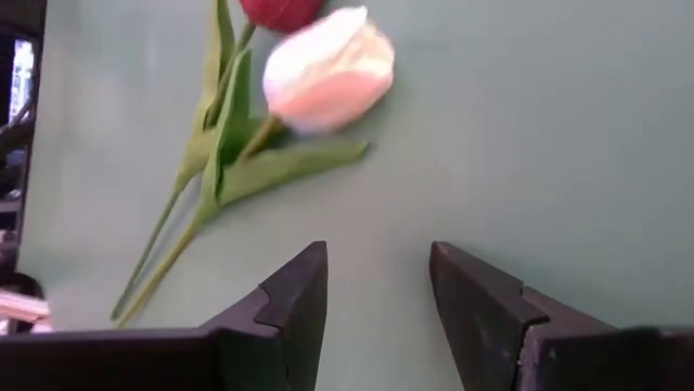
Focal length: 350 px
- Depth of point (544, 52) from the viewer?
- ~10 centimeters
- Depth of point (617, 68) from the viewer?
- ~8 centimeters
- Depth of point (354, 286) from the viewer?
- ~14 centimeters
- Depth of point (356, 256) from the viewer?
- ~14 centimeters
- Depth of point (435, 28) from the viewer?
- ~12 centimeters
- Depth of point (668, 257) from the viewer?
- ~8 centimeters
